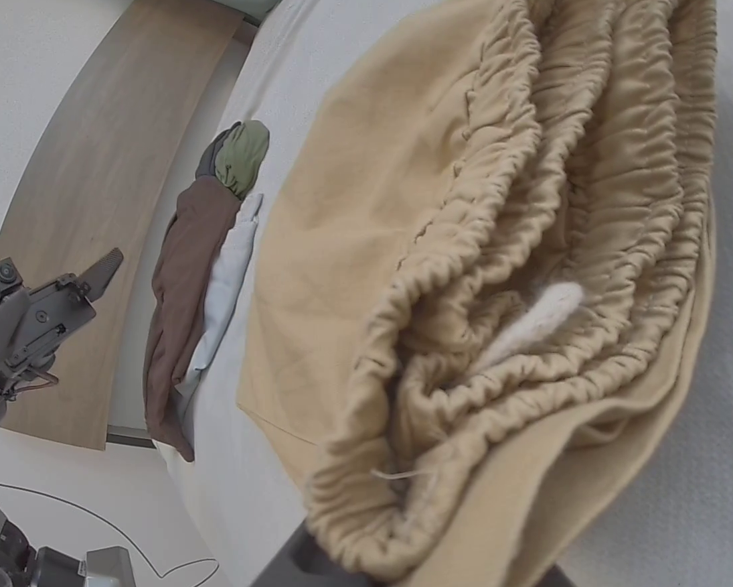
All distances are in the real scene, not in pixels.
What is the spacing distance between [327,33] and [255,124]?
0.171 metres

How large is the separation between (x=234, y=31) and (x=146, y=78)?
15.52 inches

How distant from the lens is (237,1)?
0.942 m

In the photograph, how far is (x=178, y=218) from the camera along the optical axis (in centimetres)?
56.6

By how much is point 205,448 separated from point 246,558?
15.0cm

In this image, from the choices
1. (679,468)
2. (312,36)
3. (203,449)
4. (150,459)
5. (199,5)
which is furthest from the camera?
(199,5)

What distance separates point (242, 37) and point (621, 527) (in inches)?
60.17

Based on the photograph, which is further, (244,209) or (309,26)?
(309,26)

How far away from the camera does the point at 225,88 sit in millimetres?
1033

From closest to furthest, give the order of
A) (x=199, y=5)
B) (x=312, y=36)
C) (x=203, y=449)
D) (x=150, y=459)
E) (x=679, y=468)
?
(x=679, y=468) → (x=203, y=449) → (x=312, y=36) → (x=150, y=459) → (x=199, y=5)

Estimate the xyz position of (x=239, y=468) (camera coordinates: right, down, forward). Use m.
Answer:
(-0.106, 0.144, 0.268)

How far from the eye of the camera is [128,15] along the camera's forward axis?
0.823 meters

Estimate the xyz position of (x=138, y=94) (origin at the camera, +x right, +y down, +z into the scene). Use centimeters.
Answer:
(-70.9, -57.7, 86.0)

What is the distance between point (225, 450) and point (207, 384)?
11.0 centimetres

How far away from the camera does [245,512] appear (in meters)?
0.248

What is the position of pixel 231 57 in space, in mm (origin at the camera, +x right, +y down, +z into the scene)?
(-505, -823, 1050)

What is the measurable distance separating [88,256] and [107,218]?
0.110 metres

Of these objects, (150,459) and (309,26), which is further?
(150,459)

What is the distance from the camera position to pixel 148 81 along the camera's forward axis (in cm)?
87.8

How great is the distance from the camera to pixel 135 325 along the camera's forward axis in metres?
0.833

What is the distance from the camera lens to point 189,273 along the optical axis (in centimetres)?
44.2

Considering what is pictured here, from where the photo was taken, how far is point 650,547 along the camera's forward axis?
2.33 inches

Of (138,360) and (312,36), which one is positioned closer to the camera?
(312,36)
